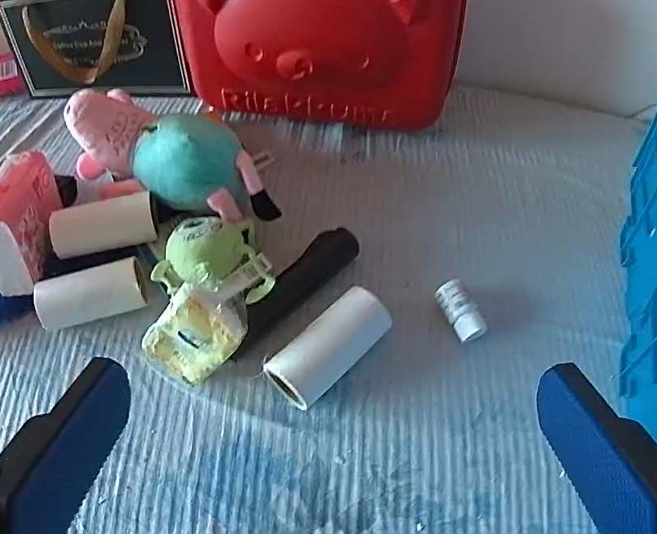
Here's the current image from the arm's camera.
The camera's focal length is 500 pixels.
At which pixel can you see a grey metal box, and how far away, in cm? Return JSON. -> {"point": null, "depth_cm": null}
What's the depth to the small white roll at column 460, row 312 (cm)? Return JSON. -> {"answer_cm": 40.7}
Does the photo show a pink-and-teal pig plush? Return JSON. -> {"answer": true}
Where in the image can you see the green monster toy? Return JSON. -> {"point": [200, 254]}
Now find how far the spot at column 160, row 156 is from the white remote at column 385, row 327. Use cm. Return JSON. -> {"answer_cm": null}
